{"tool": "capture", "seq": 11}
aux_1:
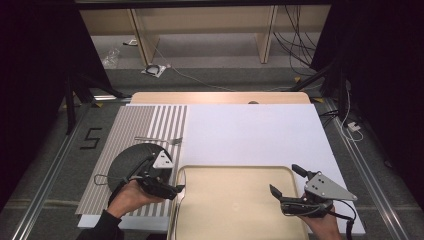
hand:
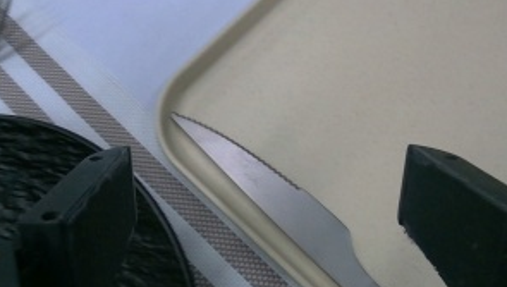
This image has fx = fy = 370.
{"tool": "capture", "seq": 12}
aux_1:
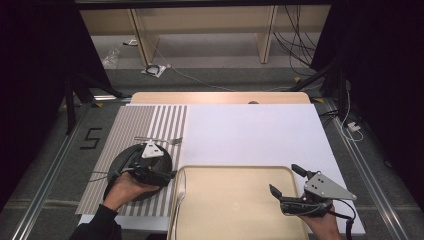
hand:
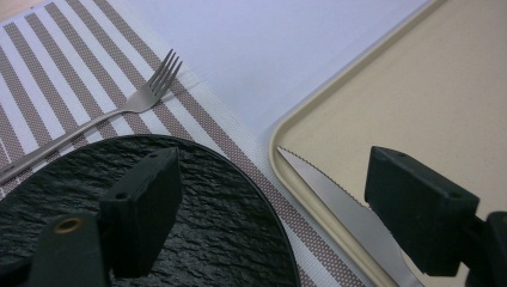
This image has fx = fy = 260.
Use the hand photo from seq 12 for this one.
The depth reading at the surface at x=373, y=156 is 0.091 m.
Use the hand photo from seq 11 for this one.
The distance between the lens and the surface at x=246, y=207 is 0.174 m.
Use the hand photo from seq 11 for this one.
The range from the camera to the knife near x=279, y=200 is 0.175 m.
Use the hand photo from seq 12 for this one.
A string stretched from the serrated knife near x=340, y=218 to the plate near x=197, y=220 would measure 0.095 m.
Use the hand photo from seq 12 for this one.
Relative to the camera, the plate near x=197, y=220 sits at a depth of 0.166 m.
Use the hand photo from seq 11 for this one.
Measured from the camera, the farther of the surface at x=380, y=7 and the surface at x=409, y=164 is the surface at x=380, y=7.
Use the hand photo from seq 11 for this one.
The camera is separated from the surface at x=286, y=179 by 0.179 m.
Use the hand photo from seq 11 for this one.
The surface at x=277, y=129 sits 0.187 m from the camera.
